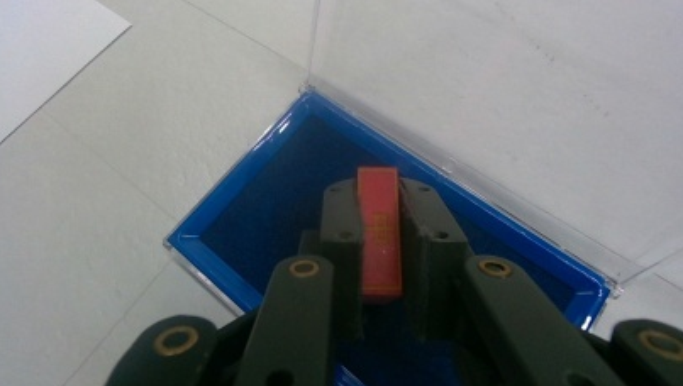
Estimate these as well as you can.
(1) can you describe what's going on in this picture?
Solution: a dark two-fingered gripper is holding a small red block-like object above a blue container with a clear lid. the container sits on a pale surface with faint lines, and the corner of something white and flat shows at the upper left.
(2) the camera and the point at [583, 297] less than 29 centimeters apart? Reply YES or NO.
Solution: YES
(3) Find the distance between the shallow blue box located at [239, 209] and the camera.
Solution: It's roughly 14.0 centimeters from the lens.
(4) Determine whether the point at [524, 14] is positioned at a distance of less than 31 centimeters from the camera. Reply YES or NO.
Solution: YES
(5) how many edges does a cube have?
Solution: a cube has twelve edges.
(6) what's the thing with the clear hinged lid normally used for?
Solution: storing small items
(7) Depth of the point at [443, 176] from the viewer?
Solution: Depth: 13.7 centimeters.
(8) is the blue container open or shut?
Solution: it's open, with its clear lid swung back.
